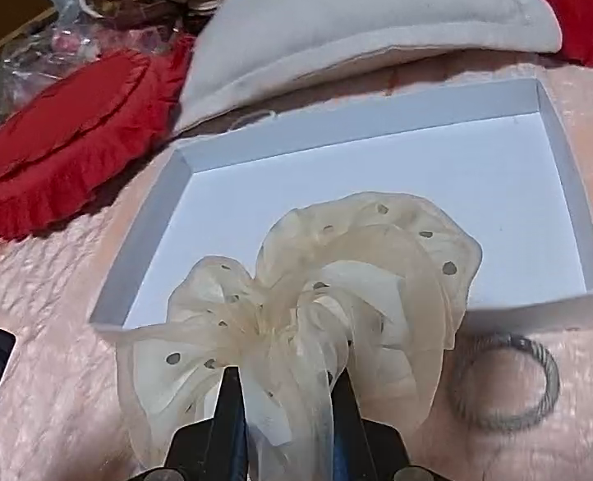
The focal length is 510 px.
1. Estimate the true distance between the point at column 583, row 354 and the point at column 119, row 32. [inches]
about 39.0 inches
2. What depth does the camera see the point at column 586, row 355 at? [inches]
about 9.1 inches
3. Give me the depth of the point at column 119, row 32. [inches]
about 36.6 inches
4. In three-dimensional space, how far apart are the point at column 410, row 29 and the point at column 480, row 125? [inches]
about 4.4 inches
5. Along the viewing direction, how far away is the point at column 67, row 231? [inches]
about 20.5 inches
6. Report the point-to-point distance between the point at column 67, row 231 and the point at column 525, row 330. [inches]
about 18.4 inches
